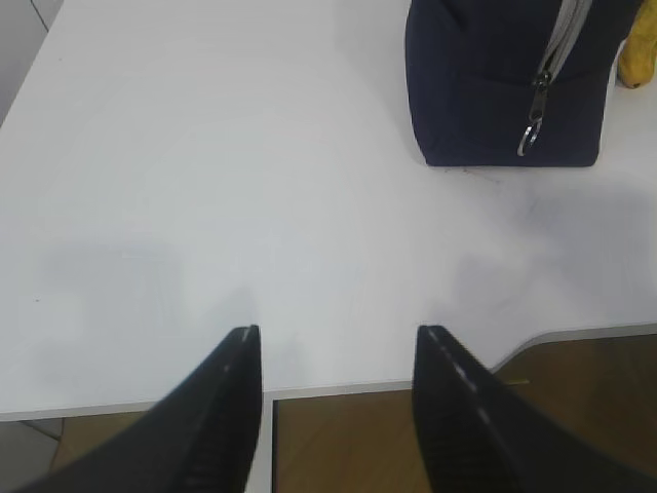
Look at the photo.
depth order the surface at (x=56, y=16) vs the surface at (x=490, y=448) - farther:
the surface at (x=56, y=16)
the surface at (x=220, y=353) distance to camera:
100 mm
the surface at (x=633, y=393) vs the surface at (x=398, y=211) depth delta:
672 mm
the surface at (x=29, y=173) range from camera:
417 mm
the surface at (x=198, y=125) depth from viewpoint:
438 mm
